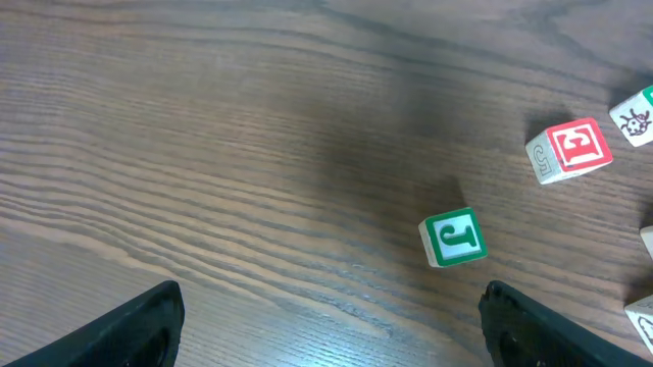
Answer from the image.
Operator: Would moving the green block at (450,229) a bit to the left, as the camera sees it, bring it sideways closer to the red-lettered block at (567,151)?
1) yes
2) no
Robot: 2)
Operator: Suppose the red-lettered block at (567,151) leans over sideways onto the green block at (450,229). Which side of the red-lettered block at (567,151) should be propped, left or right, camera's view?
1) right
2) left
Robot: 2)
